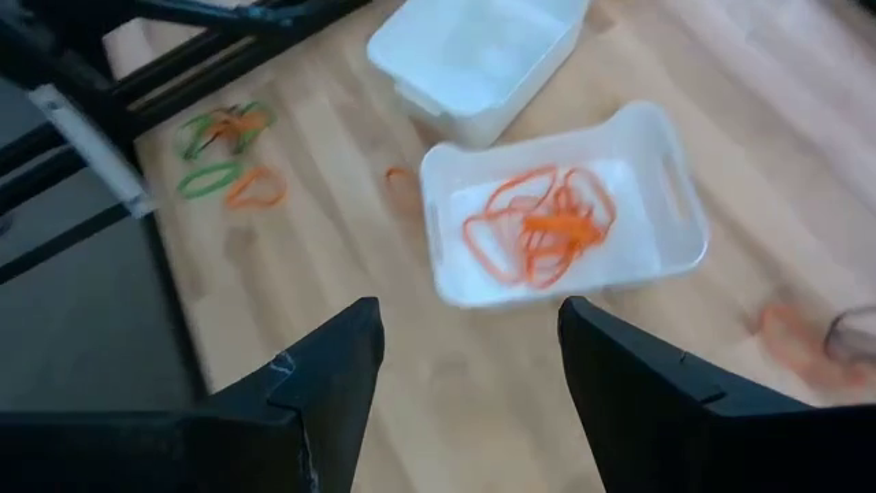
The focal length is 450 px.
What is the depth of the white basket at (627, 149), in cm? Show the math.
Real size: about 24.3 cm
Edges: (429, 237), (691, 181)
Size in the image = sqrt((691 - 429)^2 + (237 - 181)^2) = 268 px
Depth = focal length * real size / size in the image = 450 * 24.3 / 268 = 40.8 cm
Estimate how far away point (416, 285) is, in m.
0.421
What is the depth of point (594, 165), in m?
0.424
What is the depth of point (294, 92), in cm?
52.0
